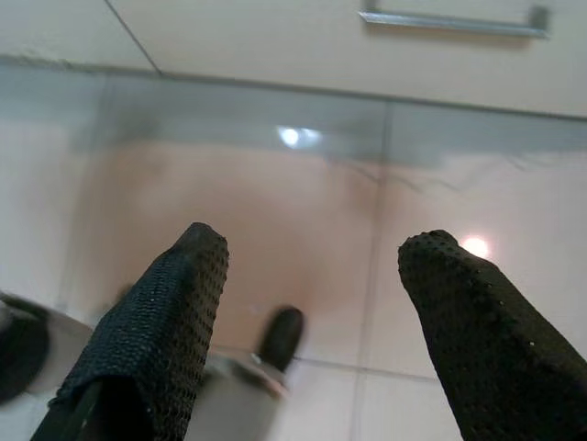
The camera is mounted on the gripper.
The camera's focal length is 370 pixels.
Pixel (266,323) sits 63.9 cm from the camera.
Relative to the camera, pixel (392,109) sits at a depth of 68.5 cm.
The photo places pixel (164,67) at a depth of 72.5 cm.
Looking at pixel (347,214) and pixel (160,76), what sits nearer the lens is pixel (347,214).
